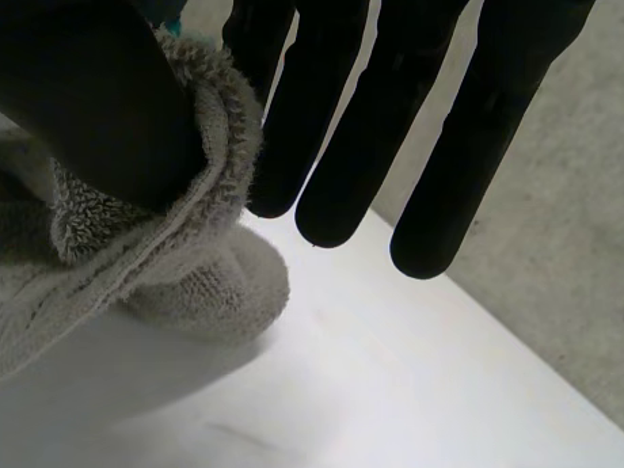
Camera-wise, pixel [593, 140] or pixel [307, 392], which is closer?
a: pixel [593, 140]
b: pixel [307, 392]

b

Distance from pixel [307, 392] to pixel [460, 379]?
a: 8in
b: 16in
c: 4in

a

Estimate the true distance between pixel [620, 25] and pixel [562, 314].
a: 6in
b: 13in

b

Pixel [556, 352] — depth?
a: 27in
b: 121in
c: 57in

a

